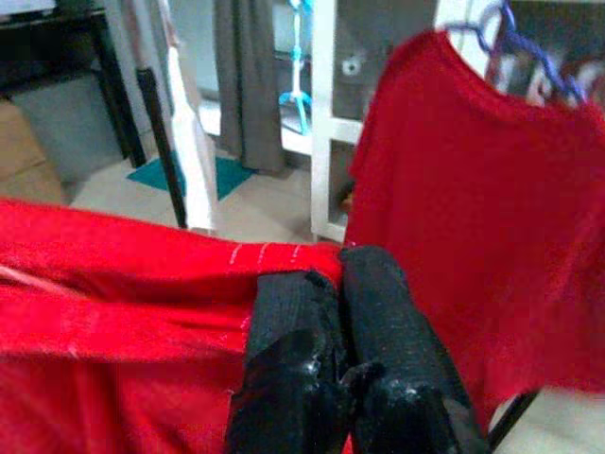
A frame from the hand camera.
| depth excess of the surface at 41,211 over the surface at 166,330 | 2.1 cm |
| distance from camera to the surface at 506,162 | 37.3 cm |
| viewer distance to the surface at 323,26 | 87.4 cm |
| depth reading for the surface at 529,161 | 35.0 cm |
| the surface at 553,192 distance from viewpoint | 33.4 cm |
